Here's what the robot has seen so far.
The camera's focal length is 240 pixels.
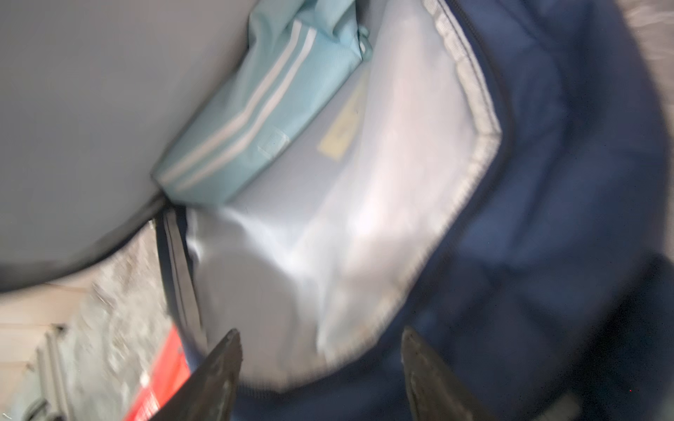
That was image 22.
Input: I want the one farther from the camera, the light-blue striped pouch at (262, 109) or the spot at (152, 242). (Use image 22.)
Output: the spot at (152, 242)
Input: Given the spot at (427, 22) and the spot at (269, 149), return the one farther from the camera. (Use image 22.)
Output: the spot at (269, 149)
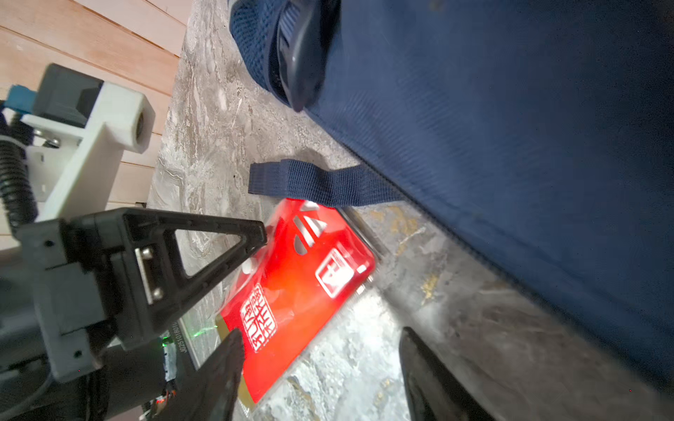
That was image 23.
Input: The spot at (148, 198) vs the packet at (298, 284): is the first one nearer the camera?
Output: no
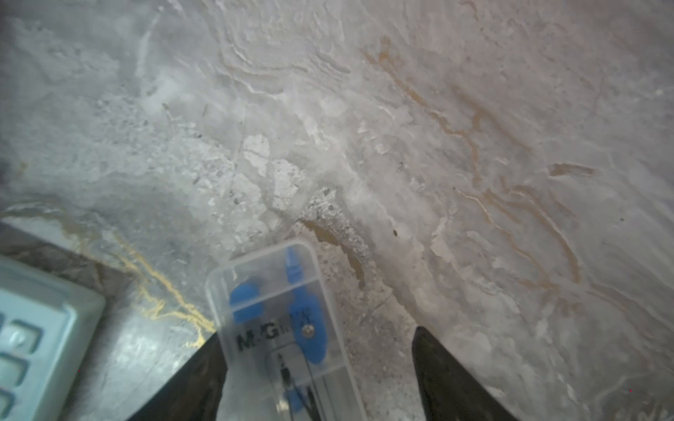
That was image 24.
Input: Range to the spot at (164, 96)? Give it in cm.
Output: around 10.1 centimetres
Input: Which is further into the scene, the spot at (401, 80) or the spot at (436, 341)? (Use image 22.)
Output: the spot at (401, 80)
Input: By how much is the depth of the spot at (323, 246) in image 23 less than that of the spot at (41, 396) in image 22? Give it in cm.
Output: 25.8 centimetres
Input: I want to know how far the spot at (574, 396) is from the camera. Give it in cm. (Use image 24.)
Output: around 11.1 centimetres
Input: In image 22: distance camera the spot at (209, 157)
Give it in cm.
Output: around 19.3 centimetres
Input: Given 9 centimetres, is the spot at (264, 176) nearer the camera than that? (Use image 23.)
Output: no
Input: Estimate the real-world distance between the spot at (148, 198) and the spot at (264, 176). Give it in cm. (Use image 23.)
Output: around 34.6 centimetres
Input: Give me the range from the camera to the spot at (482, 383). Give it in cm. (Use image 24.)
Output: around 10.8 centimetres
